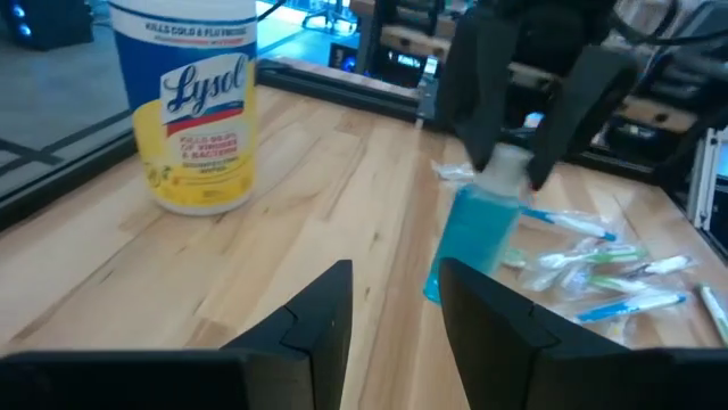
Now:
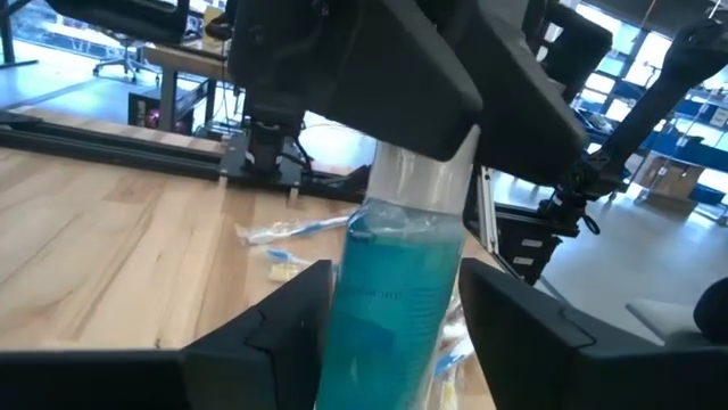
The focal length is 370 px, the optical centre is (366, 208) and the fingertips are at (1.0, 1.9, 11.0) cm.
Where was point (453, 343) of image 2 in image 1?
[628, 295]
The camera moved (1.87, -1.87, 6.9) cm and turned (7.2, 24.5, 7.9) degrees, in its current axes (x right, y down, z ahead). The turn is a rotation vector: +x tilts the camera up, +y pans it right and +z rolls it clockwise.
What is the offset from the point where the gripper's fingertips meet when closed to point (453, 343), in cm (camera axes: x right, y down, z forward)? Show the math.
Same point in image 1: (628, 295)
Lens distortion: small
Corrected for the turn = (628, 295) rotated by (-7.2, -24.5, -7.9) degrees = (451, 304)
Parallax in y = 304 - 343 = -39 px
Pixels from centre = 304 - 208 = 96 px
Depth = (focal length * move down - pixels from centre * move ahead) / parallax = (370 * (-1.87) - 96 * 6.9) / (-39) = (-691.9 - 662.4) / (-39) = -1354.3 / (-39) = 34.7 cm
Right of the camera = (x - centre x) * depth / focal length = (453 - 366) * 34.7 / 370 = 8.2 cm
Down from the camera = (y - centre y) * depth / focal length = (343 - 208) * 34.7 / 370 = 12.7 cm
From the fingertips = (right, down, depth) - fingertips = (8.2, 12.7, 34.7) - (1.0, 1.9, 11.0) = (7.2, 10.8, 23.7) cm
Between the fingers? no
